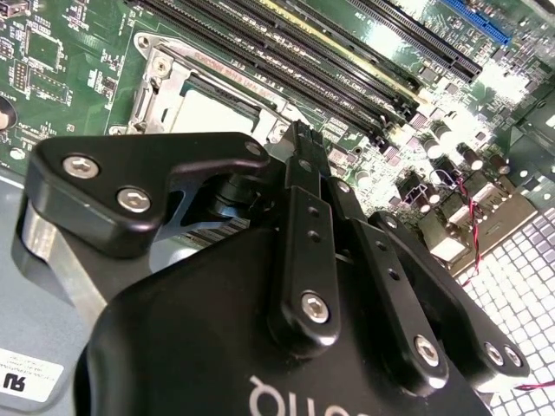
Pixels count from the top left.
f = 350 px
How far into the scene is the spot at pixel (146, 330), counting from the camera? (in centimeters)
5.7 centimeters
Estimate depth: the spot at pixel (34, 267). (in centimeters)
8.3 centimeters
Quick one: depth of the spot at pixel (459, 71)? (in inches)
6.4 inches
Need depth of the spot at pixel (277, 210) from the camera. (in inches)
4.1 inches
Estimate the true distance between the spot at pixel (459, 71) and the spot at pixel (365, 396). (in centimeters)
15.6 centimeters
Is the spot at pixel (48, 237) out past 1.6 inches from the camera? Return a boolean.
true
